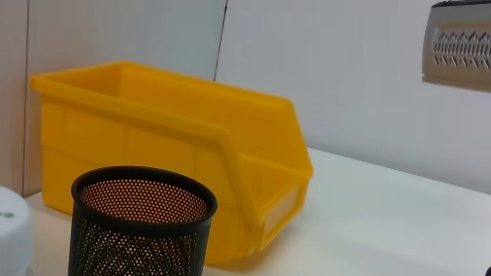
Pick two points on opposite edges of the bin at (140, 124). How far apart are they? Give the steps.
True span ≈ 23.5 cm
Edges: (42, 133), (304, 195)
Span in the image = √((304 - 42)² + (195 - 133)²) = 269 px
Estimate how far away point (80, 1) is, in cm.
54.3
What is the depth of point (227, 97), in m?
0.549
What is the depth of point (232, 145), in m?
0.412
